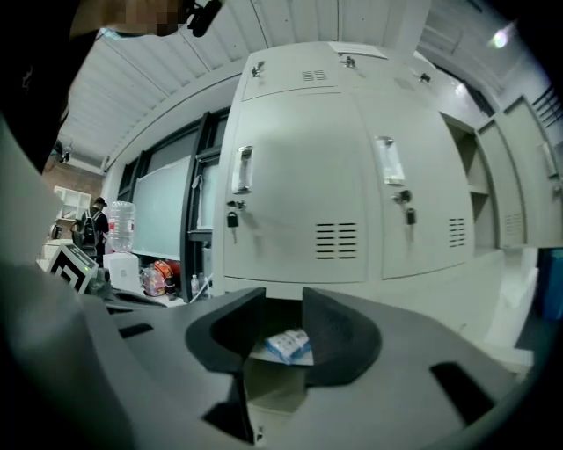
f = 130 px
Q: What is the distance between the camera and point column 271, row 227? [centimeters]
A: 23.0 centimeters
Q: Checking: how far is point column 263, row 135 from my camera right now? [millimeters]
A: 254 millimeters
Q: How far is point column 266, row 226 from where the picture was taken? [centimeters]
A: 23.2 centimeters
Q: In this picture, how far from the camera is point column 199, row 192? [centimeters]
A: 119.5 centimeters
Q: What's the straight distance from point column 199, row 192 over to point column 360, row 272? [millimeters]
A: 1436 millimeters
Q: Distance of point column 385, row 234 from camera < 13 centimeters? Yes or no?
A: no
